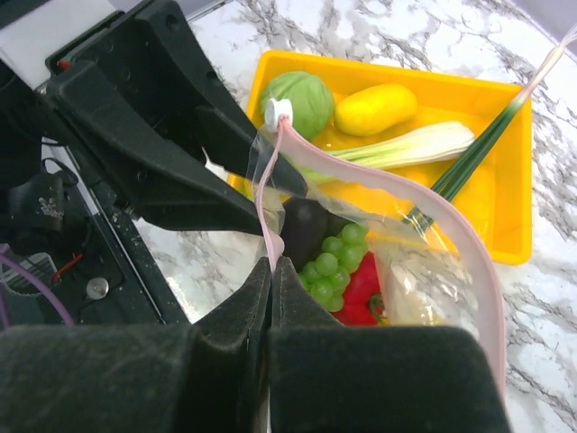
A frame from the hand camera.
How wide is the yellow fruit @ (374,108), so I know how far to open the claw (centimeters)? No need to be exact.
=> 6 cm, roughly.
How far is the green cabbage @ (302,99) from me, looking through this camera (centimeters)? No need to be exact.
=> Estimated at 45 cm.
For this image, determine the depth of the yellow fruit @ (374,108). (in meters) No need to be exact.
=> Roughly 0.48 m.
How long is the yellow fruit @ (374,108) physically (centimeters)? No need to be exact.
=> 11 cm or so.
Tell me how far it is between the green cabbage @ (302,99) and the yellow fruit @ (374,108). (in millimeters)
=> Just about 103 mm.
